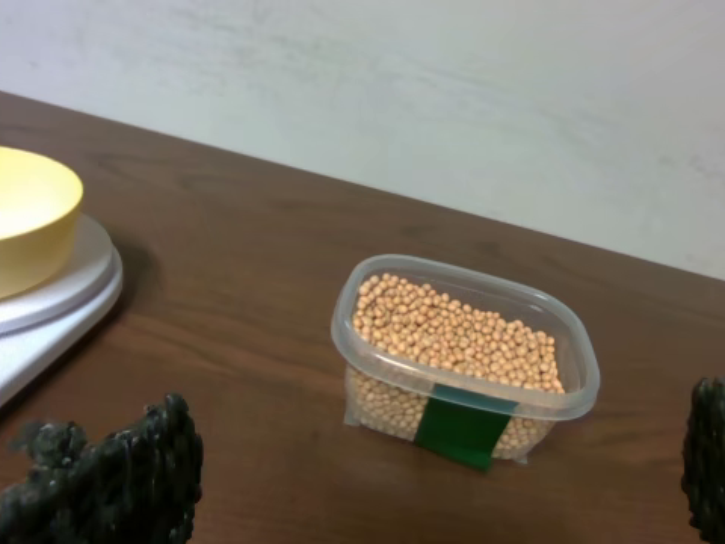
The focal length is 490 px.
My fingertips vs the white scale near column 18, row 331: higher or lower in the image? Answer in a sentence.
In the image, the fingertips appear lower than the white scale near column 18, row 331.
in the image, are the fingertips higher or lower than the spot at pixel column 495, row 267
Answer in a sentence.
In the image, the fingertips appear lower than the spot at pixel column 495, row 267.
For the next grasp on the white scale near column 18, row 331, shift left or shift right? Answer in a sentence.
Horizontally, the white scale near column 18, row 331 is offset from the gripper to the left.
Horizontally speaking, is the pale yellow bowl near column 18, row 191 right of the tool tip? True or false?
False
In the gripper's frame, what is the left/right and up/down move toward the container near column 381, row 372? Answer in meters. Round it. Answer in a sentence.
The in-plane displacement from the gripper axis to the container near column 381, row 372 amounts to 0.03 meters left and 0.08 meters down.
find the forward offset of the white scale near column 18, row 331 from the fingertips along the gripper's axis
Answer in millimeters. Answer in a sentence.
Depth-wise, along the approach, the white scale near column 18, row 331 lies in front of the fingers by 154 millimeters.
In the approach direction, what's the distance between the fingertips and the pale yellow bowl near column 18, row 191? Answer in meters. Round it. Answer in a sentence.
The forward distance from the fingertips along the approach axis to the pale yellow bowl near column 18, row 191 is 0.22 meters.
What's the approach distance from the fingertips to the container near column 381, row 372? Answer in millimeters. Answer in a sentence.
To be level with the container near column 381, row 372, the gripper must still advance 135 millimeters.
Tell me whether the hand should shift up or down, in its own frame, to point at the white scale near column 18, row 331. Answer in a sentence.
In the tool frame, the vertical direction toward the white scale near column 18, row 331 is down.
